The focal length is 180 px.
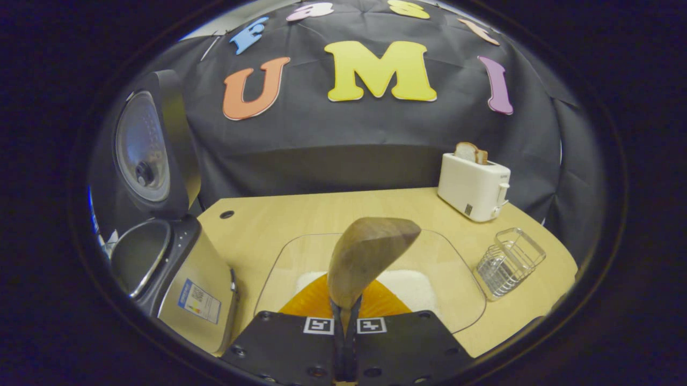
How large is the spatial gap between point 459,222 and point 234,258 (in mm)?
542

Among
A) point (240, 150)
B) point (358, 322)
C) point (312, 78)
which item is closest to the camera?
point (358, 322)

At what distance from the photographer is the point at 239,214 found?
0.499 meters

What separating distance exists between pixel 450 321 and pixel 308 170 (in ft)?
2.044

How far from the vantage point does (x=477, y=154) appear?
366 mm

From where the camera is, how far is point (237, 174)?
0.652 meters

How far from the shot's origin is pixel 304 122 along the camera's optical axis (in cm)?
52.0

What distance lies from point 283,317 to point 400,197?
1.764 ft

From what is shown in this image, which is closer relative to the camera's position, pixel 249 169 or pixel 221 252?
pixel 221 252

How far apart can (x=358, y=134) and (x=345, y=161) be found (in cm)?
11.4

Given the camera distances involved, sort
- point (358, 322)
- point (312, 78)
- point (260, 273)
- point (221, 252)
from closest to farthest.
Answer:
point (358, 322)
point (260, 273)
point (221, 252)
point (312, 78)

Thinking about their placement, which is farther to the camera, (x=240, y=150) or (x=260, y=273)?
(x=240, y=150)

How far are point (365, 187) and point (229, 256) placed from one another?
1.633 ft

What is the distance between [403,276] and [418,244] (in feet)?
0.352

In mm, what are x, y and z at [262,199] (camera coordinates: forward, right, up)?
(600, -284, 39)

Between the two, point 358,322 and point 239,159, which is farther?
point 239,159

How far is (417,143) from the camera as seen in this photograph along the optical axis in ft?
1.648

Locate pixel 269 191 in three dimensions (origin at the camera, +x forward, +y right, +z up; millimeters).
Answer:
(682, -291, 82)

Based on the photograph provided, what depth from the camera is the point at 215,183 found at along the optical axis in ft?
2.239

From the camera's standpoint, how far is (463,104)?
1.239ft

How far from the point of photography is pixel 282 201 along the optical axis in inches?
22.54

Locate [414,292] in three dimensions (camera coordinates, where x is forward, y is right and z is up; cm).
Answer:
(21.6, 10.9, -13.9)

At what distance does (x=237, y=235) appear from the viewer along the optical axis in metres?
0.392
